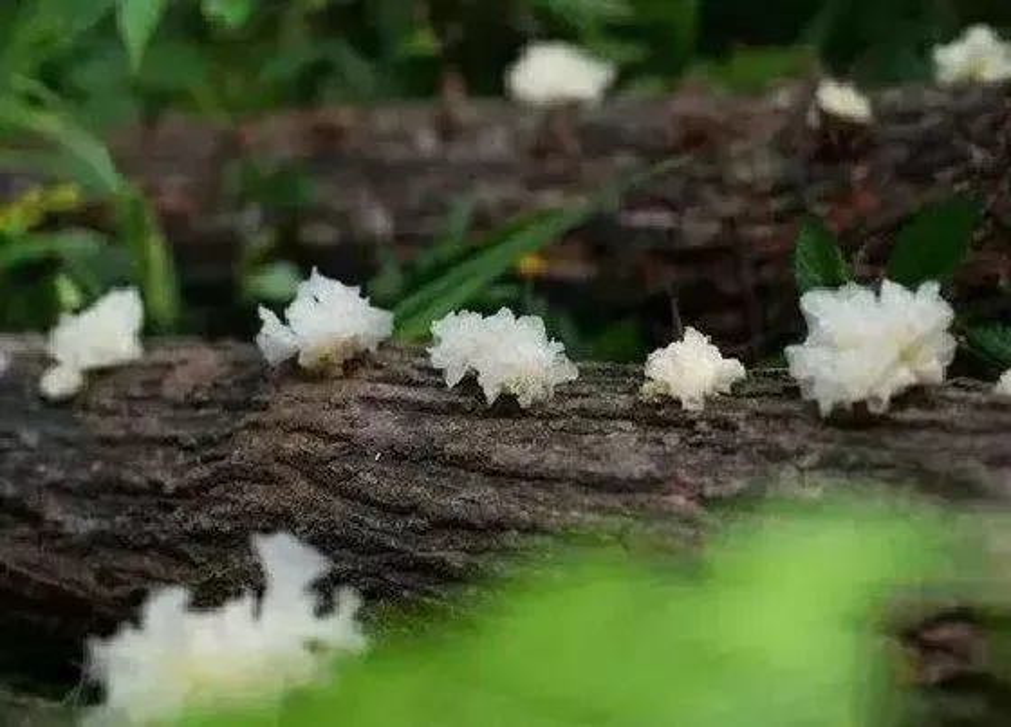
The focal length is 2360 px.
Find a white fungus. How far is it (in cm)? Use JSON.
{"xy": [871, 343], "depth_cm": 62.7}
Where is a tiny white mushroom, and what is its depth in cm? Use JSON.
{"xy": [500, 354], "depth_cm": 68.7}
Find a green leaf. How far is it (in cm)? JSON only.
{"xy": [502, 258], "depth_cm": 79.4}
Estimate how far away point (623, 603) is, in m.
0.53
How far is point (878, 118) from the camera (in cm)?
87.9
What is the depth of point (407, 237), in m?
1.02
